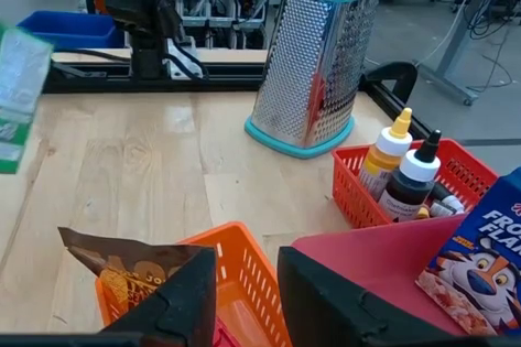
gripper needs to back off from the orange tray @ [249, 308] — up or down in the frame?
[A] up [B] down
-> [A]
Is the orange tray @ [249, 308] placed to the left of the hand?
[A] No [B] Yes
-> [A]
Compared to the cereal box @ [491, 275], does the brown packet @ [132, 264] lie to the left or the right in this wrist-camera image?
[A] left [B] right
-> [A]
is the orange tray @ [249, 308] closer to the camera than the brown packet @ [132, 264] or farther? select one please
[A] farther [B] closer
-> [A]
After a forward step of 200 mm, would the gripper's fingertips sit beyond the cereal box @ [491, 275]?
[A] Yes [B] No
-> [A]
